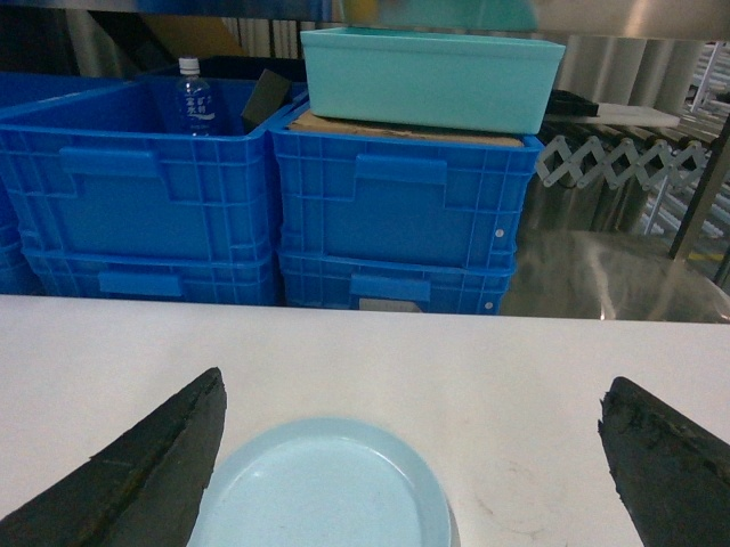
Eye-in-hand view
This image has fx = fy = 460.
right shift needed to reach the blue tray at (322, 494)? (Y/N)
N
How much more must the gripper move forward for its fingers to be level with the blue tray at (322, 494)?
I'd say 148 mm.
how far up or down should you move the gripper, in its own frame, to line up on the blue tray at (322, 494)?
It's 251 mm down in the gripper's frame.
